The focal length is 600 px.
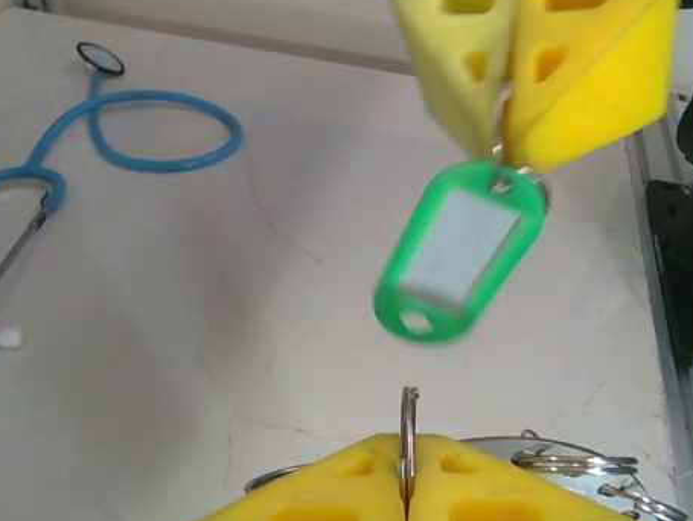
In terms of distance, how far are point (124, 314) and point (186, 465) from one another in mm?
112

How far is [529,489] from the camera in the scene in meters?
0.07

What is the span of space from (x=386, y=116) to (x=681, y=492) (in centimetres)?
39.9

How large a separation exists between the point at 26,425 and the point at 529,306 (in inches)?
11.43

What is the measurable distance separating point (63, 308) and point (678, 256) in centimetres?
40.2

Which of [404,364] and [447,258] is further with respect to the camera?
[404,364]

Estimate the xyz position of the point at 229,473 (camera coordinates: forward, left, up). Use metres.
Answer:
(0.295, 0.056, -0.102)

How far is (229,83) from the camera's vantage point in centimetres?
60.4

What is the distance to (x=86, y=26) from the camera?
0.70 m

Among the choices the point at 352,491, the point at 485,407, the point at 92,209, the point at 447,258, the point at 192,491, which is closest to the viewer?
the point at 352,491

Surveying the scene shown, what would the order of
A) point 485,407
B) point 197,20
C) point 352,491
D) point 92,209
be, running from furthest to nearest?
point 197,20
point 92,209
point 485,407
point 352,491

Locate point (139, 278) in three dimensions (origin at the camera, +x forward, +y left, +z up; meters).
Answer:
(0.392, 0.131, -0.011)

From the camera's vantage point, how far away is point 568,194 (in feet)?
1.58

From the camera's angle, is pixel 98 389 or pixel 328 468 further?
pixel 98 389

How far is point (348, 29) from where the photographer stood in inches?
27.50

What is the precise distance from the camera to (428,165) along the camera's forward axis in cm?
50.5

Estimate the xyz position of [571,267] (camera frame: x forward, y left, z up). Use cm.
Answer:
(41.2, -16.0, -0.5)

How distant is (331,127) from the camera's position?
0.55 meters

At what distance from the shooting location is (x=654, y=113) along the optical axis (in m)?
0.11

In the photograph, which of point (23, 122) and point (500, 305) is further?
point (23, 122)

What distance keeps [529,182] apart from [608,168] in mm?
468

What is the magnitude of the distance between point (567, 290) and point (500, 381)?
0.10 metres

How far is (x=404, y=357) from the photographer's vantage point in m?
0.35
